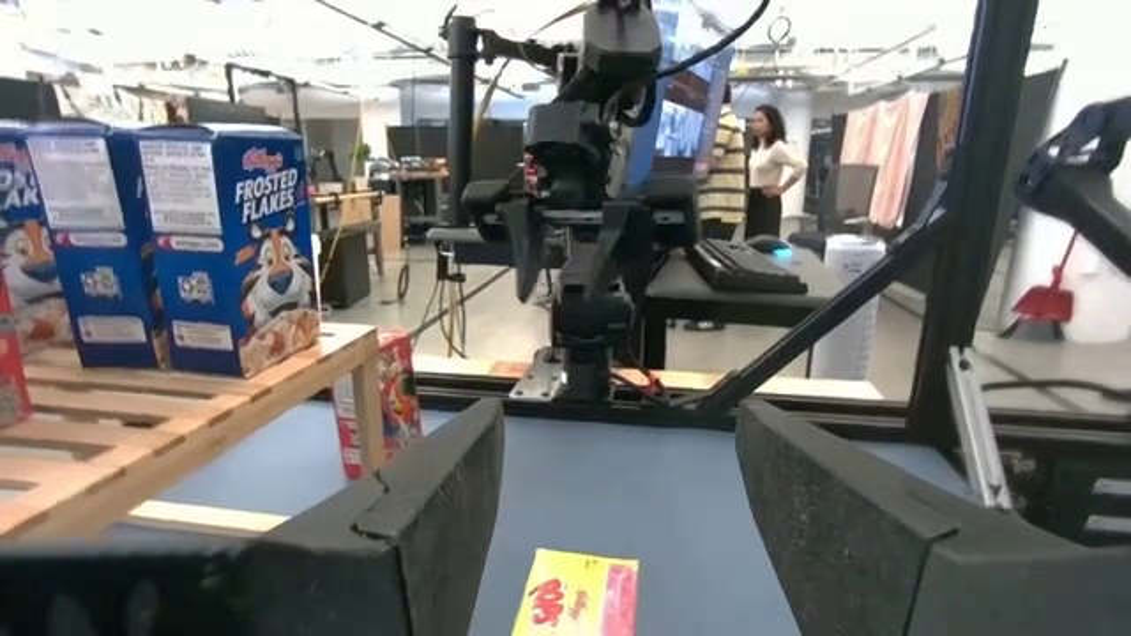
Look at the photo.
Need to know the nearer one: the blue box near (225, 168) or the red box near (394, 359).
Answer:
blue box
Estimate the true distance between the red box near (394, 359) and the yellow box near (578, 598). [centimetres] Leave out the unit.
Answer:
36.5
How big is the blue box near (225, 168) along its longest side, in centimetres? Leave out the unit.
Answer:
12.2
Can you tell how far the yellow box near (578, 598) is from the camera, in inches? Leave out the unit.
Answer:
7.9
